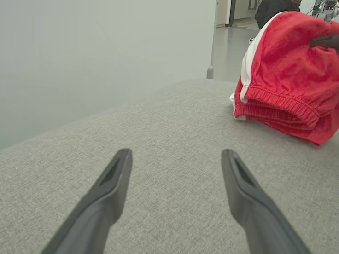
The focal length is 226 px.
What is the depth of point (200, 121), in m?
0.323
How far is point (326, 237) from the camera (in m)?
0.167
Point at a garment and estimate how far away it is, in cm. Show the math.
Position in the image: (298, 82)
Edges: (294, 135), (332, 22)
Span in pixels = sqrt((332 - 294)**2 + (135 - 22)**2) = 119 px
Actual span ~ 13.7 cm
Depth = focal length * actual span / span in pixels = 226 * 13.7 / 119 = 26.0 cm
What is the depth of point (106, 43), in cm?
66.0
